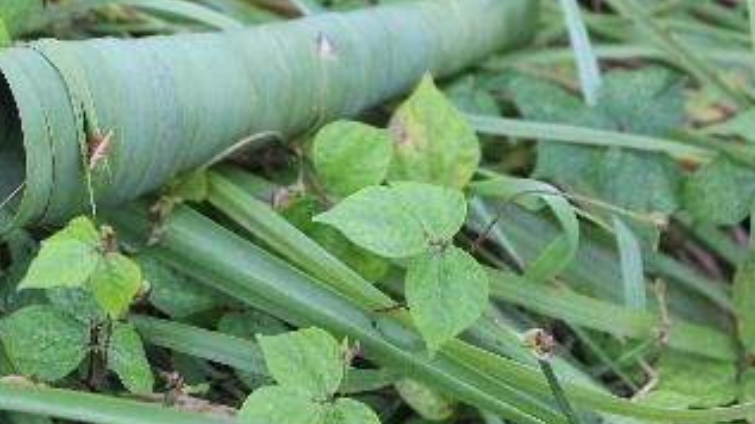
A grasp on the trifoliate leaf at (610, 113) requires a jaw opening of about 7 centimeters.
